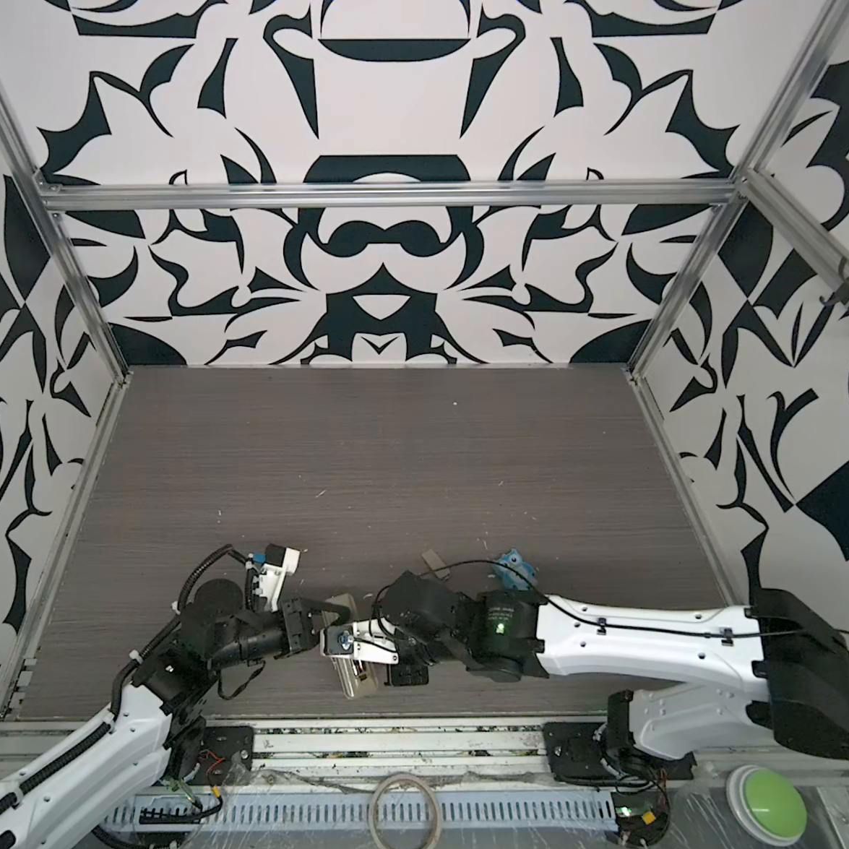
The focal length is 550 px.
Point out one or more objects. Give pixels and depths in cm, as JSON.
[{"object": "white slotted cable duct", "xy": [540, 808], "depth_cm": 72.1}, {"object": "clear tape roll", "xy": [438, 818], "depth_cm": 69.4}]
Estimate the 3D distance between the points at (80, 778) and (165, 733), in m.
0.097
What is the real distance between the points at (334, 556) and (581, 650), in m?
0.510
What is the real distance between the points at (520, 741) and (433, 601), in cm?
37.5
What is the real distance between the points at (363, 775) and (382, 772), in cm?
2.7
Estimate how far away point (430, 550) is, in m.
0.949
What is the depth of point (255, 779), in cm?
73.6
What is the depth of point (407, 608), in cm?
56.0
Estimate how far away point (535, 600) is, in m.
0.549
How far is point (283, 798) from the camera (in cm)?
72.2
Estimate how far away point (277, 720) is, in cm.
78.9
